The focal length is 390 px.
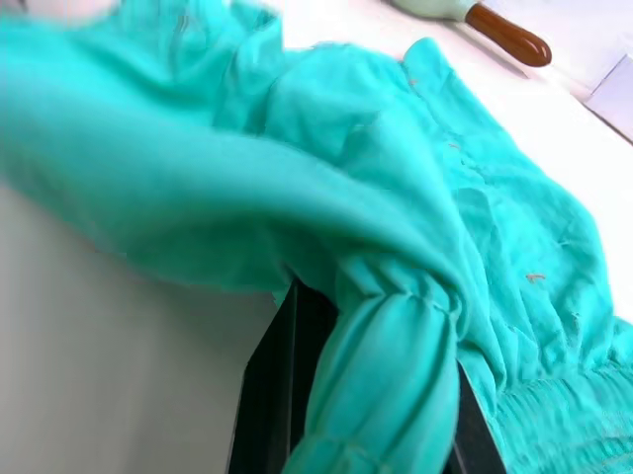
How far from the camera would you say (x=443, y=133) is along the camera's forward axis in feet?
0.919

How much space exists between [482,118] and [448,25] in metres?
0.300

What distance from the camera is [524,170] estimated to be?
10.12 inches

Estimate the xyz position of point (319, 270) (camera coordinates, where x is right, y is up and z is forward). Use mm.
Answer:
(0, -6, 70)

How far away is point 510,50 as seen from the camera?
49.4 cm

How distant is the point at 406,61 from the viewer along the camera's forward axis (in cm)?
35.9

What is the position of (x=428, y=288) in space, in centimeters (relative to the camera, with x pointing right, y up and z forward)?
(1.8, -0.9, 6.3)

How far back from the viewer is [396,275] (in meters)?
0.064

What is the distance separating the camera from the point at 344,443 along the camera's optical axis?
0.060 m

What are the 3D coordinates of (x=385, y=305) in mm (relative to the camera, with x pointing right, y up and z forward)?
(11, -11, 61)

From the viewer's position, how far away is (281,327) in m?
0.067

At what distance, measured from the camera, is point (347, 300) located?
6.5 centimetres

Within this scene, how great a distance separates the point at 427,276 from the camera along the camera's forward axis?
6.4cm
